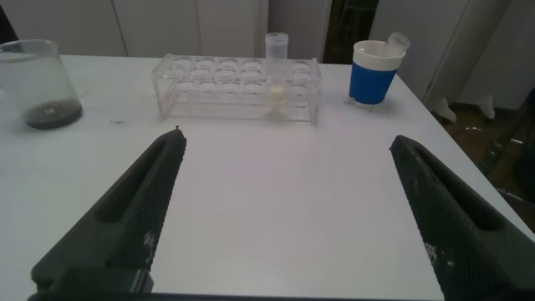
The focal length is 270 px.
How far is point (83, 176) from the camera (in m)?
0.318
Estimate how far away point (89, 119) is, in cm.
41.0
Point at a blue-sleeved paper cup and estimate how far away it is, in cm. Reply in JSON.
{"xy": [376, 65], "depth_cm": 40.5}
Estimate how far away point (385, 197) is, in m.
0.307
